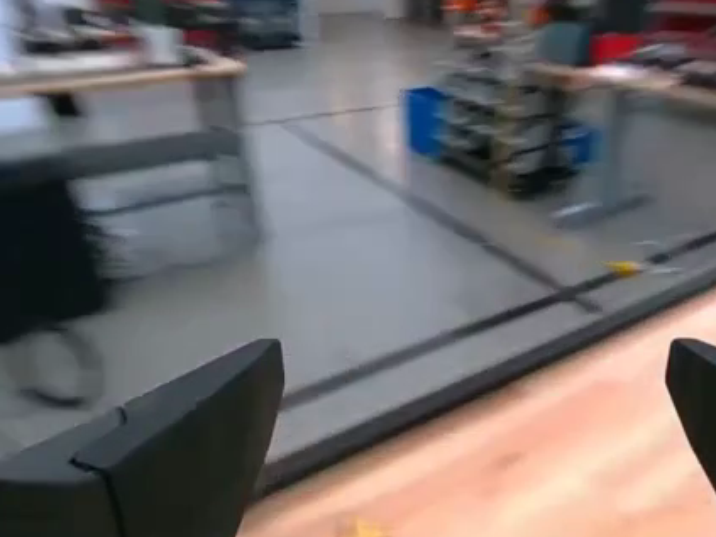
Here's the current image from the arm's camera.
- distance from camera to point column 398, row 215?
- About 286.8 centimetres.
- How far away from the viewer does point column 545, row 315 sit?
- About 201.9 centimetres.
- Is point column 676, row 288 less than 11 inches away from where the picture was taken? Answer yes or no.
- No.
